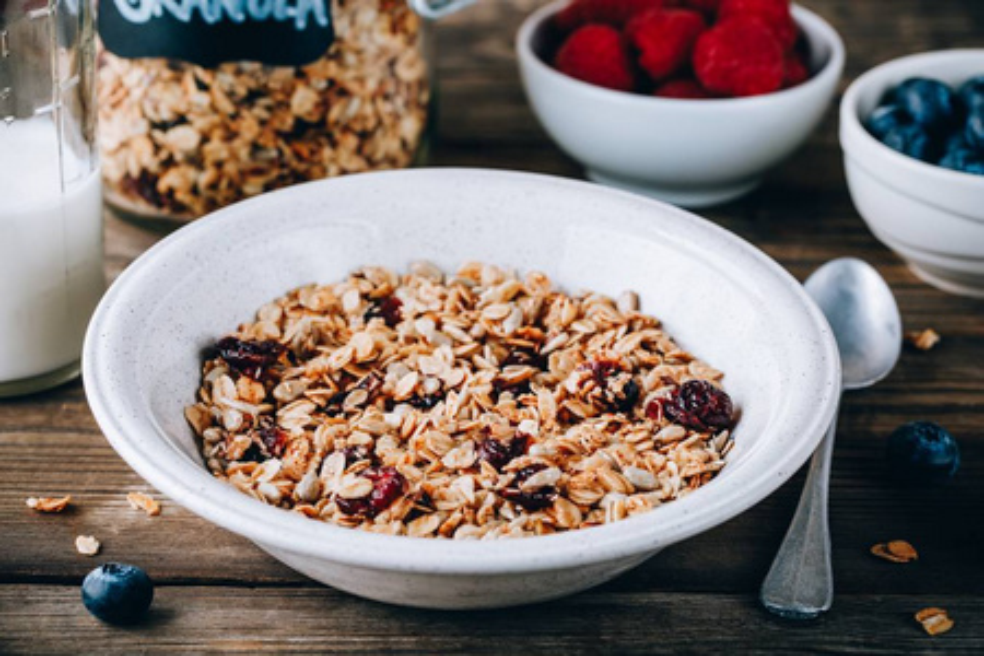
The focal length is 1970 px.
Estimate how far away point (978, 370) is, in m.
0.528
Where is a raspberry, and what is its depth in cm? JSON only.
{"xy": [740, 57], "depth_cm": 56.2}
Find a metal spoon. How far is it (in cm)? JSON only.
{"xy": [862, 368], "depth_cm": 51.5}
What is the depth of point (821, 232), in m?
0.593
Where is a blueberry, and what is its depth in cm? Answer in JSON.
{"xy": [116, 593], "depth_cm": 42.3}
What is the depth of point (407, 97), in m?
0.563
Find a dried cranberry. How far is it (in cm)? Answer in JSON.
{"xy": [250, 355], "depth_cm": 47.5}
